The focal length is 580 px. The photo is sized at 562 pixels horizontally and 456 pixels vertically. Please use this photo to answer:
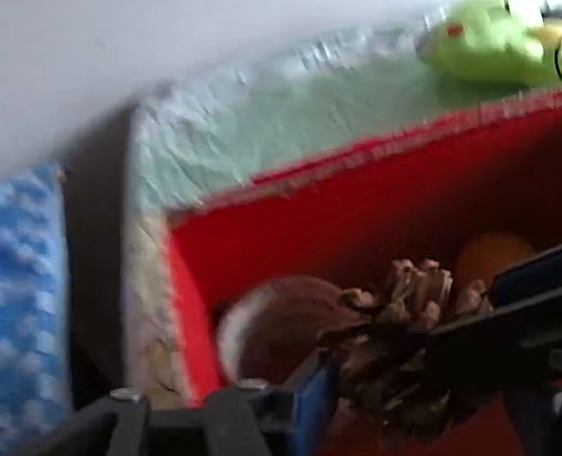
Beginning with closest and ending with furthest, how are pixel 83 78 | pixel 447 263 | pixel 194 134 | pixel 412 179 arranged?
pixel 412 179 < pixel 447 263 < pixel 194 134 < pixel 83 78

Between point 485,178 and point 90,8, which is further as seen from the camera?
point 90,8

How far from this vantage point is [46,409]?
40.7 cm

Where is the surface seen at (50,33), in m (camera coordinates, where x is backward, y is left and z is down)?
(-0.624, 0.287, -0.222)

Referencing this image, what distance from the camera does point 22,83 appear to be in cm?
65.4

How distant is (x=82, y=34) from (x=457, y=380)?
2.114 feet

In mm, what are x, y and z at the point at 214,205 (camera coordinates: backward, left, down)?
(-292, 34, -11)

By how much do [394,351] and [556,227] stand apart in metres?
0.28

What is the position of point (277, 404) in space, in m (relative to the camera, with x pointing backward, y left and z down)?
(-0.114, 0.002, 0.036)

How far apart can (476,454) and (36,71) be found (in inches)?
24.82

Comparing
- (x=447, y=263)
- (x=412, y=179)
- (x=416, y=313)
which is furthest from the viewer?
(x=447, y=263)

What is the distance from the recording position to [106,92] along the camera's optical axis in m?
0.69

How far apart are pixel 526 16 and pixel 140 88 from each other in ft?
1.50

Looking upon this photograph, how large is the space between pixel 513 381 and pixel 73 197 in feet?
2.45

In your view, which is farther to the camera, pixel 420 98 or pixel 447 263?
pixel 420 98

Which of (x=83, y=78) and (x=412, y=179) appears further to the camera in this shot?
(x=83, y=78)

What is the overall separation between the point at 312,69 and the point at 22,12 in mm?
359

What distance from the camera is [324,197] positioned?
11.97 inches

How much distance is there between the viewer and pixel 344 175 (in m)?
0.30

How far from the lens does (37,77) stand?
65.3 cm

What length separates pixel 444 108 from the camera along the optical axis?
1.760ft

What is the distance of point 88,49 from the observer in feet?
2.13

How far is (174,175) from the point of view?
54.7 cm
